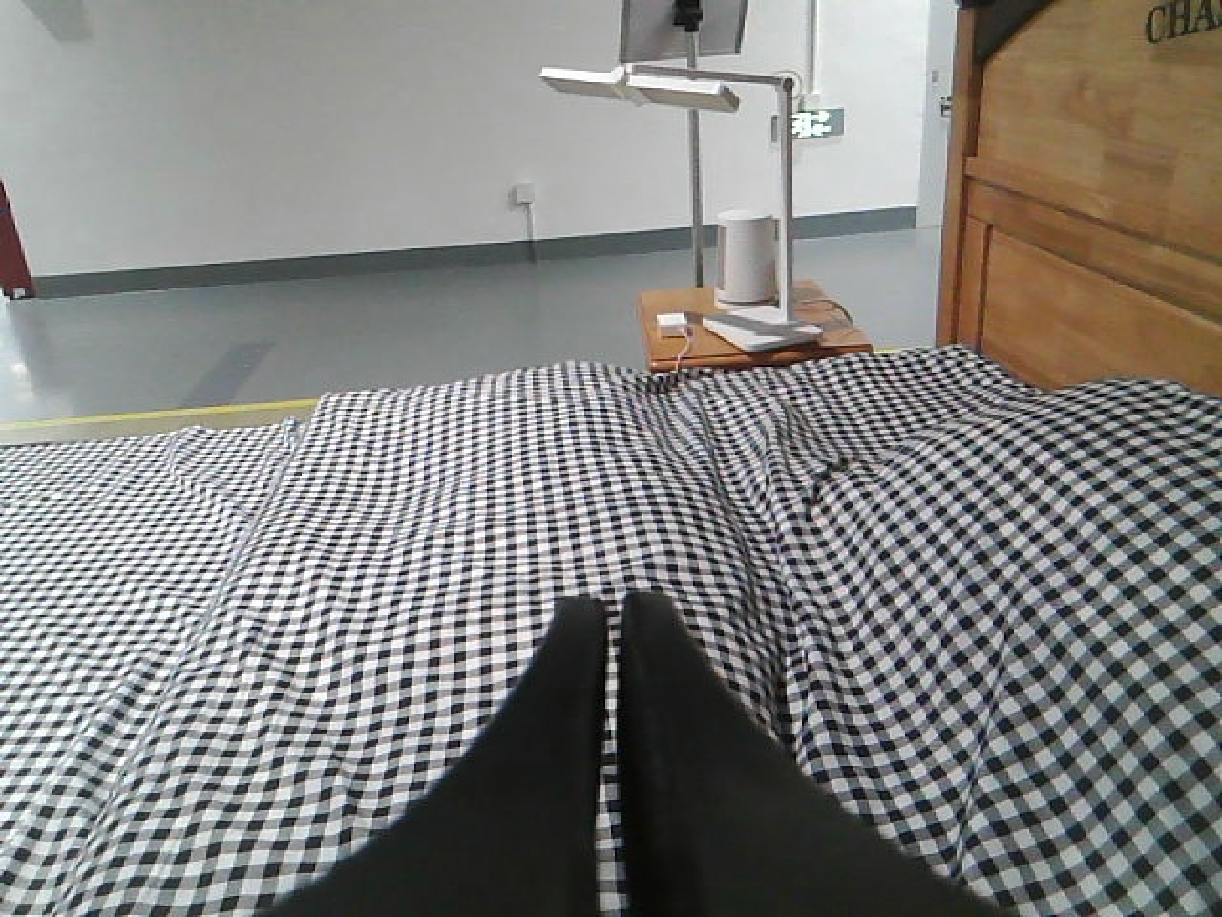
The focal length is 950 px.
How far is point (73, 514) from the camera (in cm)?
125.2
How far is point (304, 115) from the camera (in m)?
4.446
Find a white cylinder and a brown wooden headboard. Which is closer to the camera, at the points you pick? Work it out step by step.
White cylinder: pixel (745, 230), depth ~ 187.3 cm
Brown wooden headboard: pixel (1083, 186), depth ~ 111.3 cm
Depths: 111.3 < 187.3
Closer: brown wooden headboard
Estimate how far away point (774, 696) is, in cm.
75.3
